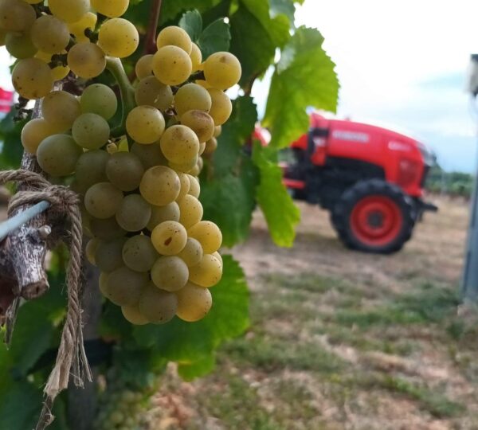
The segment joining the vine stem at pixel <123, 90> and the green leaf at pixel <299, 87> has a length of 17.9 cm.
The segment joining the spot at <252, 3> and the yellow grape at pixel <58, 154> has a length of 16.3 cm.
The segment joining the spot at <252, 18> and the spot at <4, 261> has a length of 20.5 cm.
